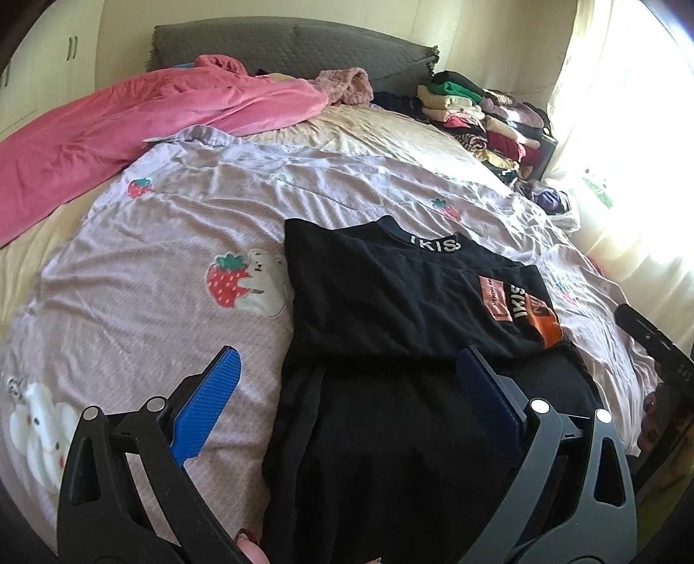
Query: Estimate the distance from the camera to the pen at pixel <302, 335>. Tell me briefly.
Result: I can't see the pen here.
